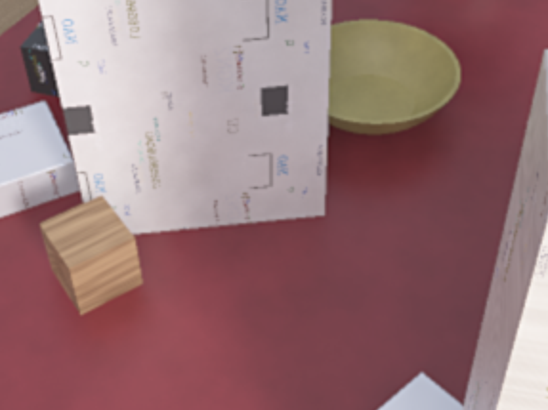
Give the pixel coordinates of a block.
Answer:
(92, 254)

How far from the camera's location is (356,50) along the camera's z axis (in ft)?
2.215

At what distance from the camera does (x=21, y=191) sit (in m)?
0.573

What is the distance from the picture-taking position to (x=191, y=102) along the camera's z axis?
1.633ft

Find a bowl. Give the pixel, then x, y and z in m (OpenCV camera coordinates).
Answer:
[386,77], at (0.083, -0.095, 0.671)

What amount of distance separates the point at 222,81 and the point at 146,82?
0.138 ft

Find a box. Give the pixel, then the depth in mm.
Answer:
(191, 44), 470 mm

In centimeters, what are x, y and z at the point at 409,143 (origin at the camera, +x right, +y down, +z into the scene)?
(9.2, -4.2, 62.5)

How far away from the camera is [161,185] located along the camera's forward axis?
0.541 m

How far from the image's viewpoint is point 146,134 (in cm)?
51.0

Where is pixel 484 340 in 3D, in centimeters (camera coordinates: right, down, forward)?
(7.0, 4.5, 31.6)

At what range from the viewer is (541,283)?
8.66 inches

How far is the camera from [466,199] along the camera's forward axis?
58.8 centimetres

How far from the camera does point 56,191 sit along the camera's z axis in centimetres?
58.7
